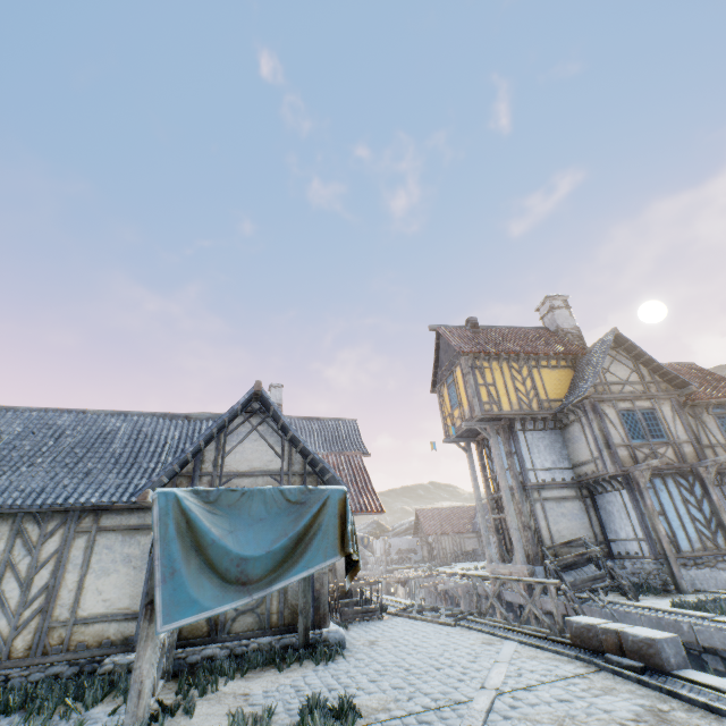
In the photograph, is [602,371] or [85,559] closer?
[85,559]

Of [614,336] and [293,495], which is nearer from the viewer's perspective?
[293,495]

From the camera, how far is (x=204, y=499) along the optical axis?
6.08 metres

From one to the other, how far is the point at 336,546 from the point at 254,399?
225 inches

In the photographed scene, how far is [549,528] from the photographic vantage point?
14.8m

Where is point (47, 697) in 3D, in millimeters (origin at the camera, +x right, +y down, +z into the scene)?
(-5334, 5641, 6129)

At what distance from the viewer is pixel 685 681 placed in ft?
16.6

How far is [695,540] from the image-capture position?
1312 cm

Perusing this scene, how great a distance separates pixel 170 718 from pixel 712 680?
7.63 meters

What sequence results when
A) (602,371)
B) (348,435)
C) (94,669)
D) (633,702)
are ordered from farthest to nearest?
1. (348,435)
2. (602,371)
3. (94,669)
4. (633,702)

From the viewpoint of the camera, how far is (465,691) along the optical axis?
18.1 ft

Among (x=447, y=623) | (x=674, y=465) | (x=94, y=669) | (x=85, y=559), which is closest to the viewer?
(x=94, y=669)

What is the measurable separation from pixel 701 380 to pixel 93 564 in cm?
2547

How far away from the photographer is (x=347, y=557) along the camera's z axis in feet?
20.4

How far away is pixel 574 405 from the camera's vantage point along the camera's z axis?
1555 centimetres

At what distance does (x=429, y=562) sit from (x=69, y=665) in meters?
41.0

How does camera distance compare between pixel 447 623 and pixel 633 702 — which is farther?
pixel 447 623

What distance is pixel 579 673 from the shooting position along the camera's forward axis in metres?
5.90

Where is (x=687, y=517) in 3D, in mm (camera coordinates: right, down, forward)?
(12059, 5745, 13469)

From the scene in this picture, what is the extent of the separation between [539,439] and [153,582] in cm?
1585

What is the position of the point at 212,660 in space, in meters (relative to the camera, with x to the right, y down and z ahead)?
(-3.12, 6.18, 7.53)

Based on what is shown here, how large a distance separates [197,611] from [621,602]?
11.7 m

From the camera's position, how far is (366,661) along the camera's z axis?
7.32 meters
